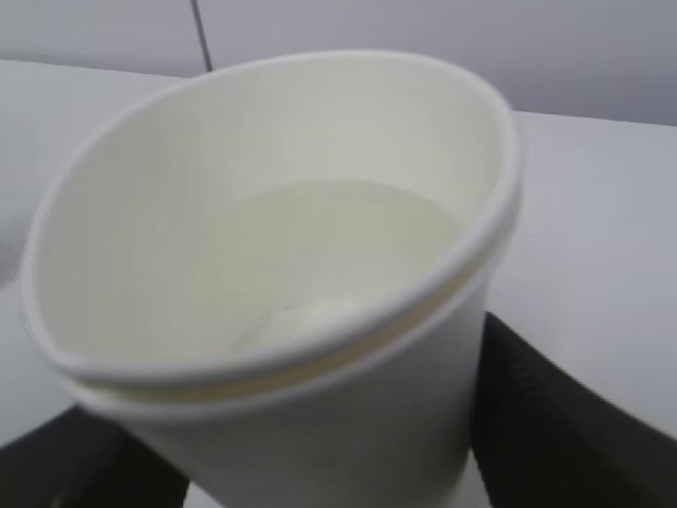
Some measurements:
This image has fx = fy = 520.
Along the camera's viewing axis, the point at (527, 355) is 9 cm out.
Along the camera's viewing axis, the point at (286, 30) is 41 cm out.
Along the camera's viewing axis, the point at (546, 65) is 34 cm out.
Along the camera's viewing axis, the point at (52, 474) is 6 cm out.
Along the camera's viewing axis, the point at (10, 230) is 30 cm out.
Along the camera's viewing axis, the point at (538, 207) is 25 cm out.
The estimated depth of the point at (602, 333) from the camera is 19 cm.
The actual distance between the point at (286, 30) and the point at (546, 65) is close to 19 cm.
